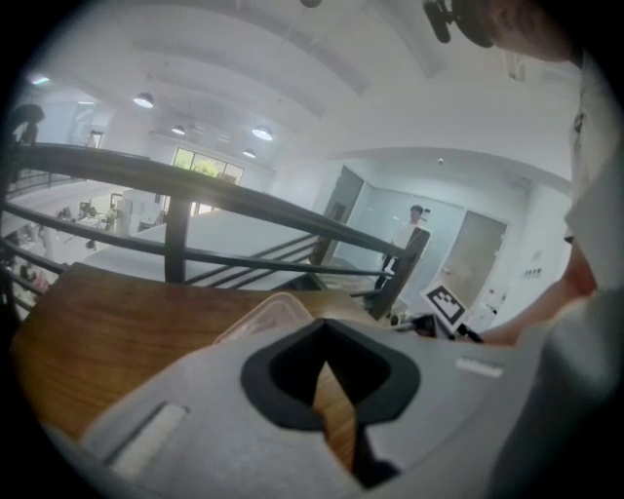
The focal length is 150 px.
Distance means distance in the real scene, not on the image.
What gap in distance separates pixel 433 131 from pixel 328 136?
2.271 meters

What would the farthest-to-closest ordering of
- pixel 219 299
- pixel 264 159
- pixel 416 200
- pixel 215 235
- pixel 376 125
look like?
pixel 264 159
pixel 416 200
pixel 376 125
pixel 215 235
pixel 219 299

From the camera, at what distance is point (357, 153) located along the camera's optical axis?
7.200 ft

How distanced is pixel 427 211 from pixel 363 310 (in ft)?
4.095

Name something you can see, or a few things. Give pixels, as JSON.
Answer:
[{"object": "container", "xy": [269, 313]}, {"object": "person", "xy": [405, 233]}]

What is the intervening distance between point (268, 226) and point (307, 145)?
297.8 cm

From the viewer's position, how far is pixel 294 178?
14.063 ft

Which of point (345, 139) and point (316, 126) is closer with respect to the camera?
point (345, 139)

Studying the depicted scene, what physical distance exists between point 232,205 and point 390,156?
2.318 m

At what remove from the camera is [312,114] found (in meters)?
3.253

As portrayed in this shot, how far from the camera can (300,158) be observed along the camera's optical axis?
375.8cm

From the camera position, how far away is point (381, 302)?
153.5cm

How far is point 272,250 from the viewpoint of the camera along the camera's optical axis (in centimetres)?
204.3

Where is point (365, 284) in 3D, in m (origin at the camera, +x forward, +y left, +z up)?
(3.330, -1.104, -0.847)

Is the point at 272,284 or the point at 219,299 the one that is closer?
the point at 219,299

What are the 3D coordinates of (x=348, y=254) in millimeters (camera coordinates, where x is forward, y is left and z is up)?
(4455, -929, -200)

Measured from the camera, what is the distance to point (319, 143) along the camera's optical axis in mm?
3041

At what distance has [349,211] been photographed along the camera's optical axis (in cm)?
427.9
